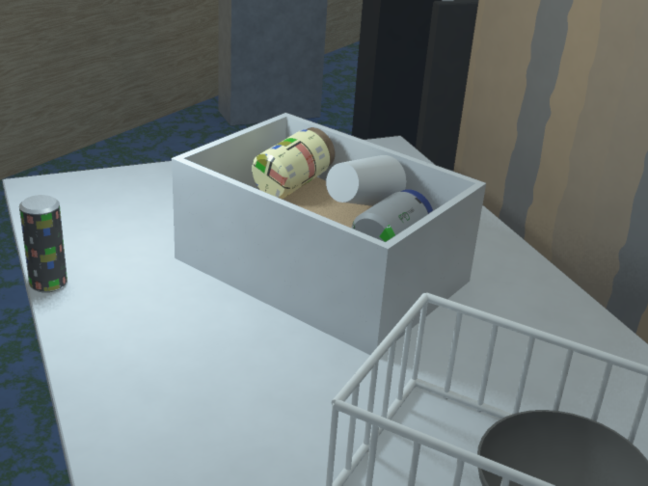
what is distance between the jar located at x=293, y=162 and the point at x=458, y=371
Answer in mm. Answer: 400
what is distance between the point at x=588, y=372 and the point at x=367, y=282
Answer in mm. Answer: 328
what is distance between the can located at x=43, y=243 and the cup located at x=365, y=180
Answer in mm. Answer: 456
what is distance between the point at x=574, y=389 and the point at x=280, y=206
Answer in mm. Answer: 457
what is distance between the point at x=296, y=182 and the point at x=536, y=94
Answer in mm. Answer: 581
How far back from the lens is the jar located at x=293, y=162? Answer in mm. Answer: 1302
